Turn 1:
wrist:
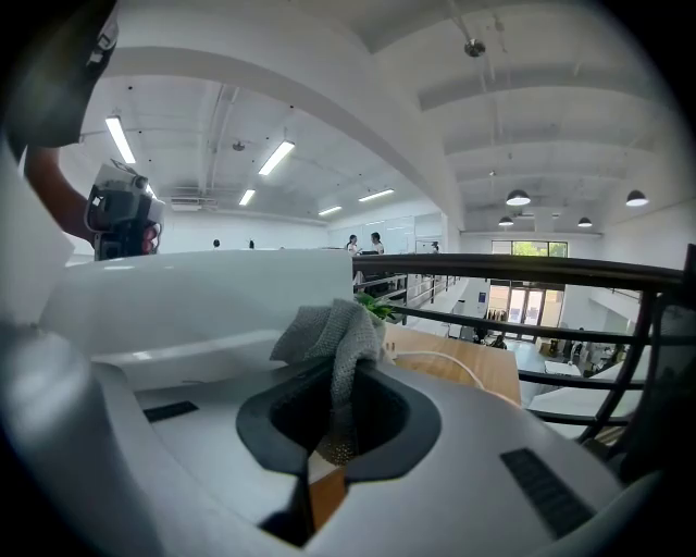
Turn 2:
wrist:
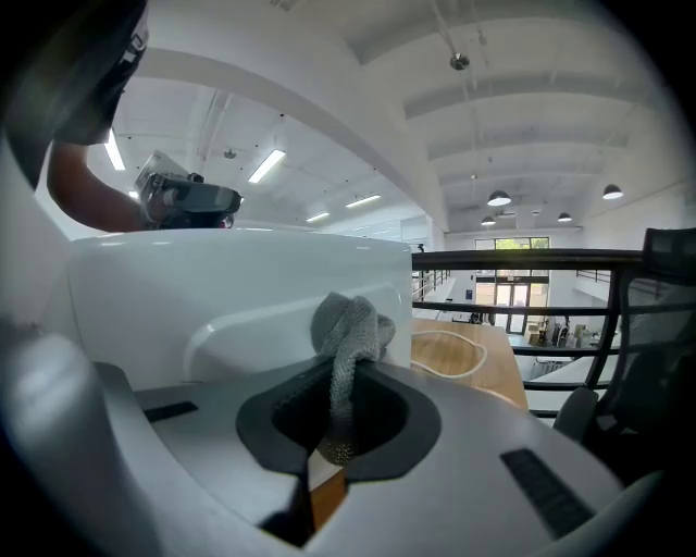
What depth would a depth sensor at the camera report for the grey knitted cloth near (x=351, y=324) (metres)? 0.1 m.
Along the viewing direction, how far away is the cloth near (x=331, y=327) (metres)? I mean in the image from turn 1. 0.1 m.
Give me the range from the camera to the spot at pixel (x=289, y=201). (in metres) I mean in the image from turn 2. 5.3 m.
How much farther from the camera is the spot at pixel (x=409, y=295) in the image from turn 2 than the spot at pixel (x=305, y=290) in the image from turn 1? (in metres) 0.1 m.
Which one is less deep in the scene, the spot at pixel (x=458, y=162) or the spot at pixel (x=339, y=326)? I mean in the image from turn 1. The spot at pixel (x=339, y=326).
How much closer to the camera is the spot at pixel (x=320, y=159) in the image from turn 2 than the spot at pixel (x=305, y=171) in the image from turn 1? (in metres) 0.6 m.
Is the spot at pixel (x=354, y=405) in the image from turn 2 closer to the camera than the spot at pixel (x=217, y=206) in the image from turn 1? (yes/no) Yes.
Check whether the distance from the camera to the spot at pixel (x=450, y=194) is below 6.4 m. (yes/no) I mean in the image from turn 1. Yes.
